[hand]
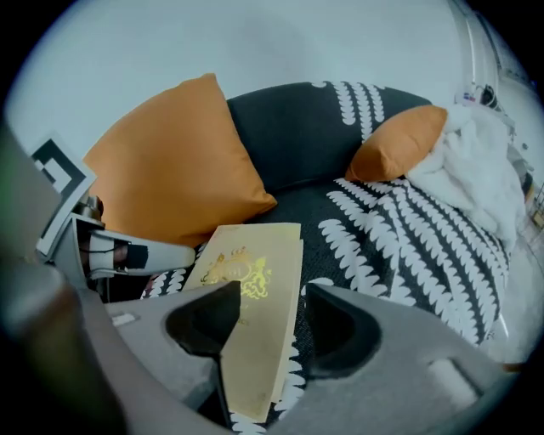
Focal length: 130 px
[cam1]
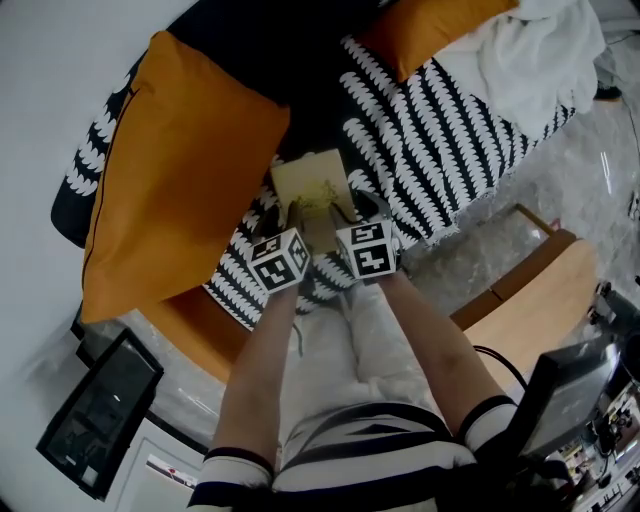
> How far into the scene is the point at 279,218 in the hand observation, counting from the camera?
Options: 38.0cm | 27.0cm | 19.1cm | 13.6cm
27.0cm
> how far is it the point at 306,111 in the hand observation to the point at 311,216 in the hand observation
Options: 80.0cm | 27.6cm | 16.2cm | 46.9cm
27.6cm
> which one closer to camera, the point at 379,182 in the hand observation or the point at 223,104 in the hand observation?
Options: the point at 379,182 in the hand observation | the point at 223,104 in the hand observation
the point at 223,104 in the hand observation
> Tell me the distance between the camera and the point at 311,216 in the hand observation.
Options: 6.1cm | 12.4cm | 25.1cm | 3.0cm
25.1cm
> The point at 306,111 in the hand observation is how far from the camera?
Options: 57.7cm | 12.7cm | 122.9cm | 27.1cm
27.1cm
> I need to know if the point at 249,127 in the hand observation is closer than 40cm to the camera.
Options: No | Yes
Yes
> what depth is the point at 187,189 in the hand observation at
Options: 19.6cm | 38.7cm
19.6cm
